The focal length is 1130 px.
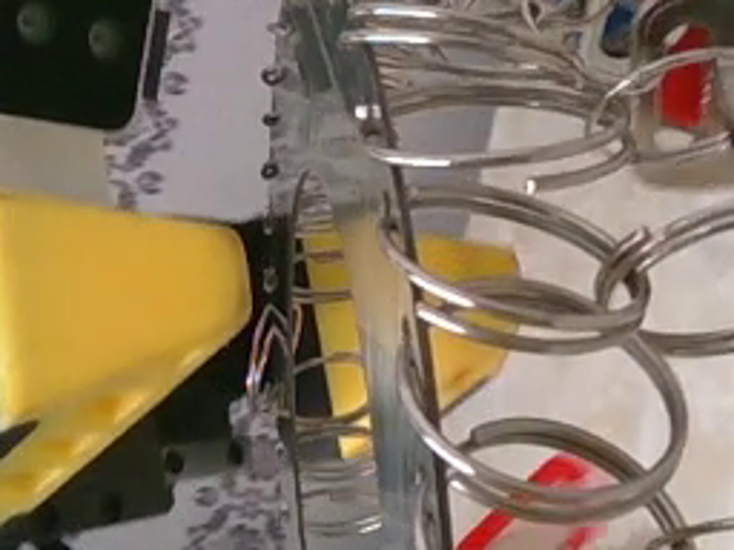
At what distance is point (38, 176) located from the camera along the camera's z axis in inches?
9.63

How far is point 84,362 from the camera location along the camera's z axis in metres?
0.163

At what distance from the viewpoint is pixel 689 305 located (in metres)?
0.417

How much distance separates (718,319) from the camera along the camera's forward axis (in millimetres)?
397

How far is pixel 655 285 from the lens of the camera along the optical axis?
44.2 cm

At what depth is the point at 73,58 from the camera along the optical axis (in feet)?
0.818

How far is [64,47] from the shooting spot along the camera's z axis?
0.247 meters

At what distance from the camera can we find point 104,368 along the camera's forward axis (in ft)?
0.536
